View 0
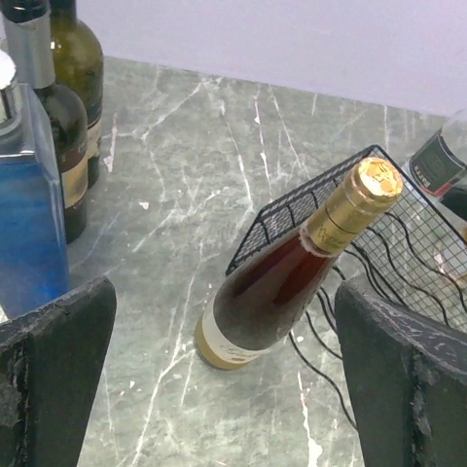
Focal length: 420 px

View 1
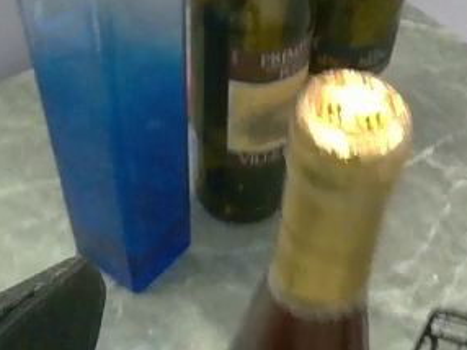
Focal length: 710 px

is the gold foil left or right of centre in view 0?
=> Right.
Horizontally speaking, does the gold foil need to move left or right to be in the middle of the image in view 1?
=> Left.
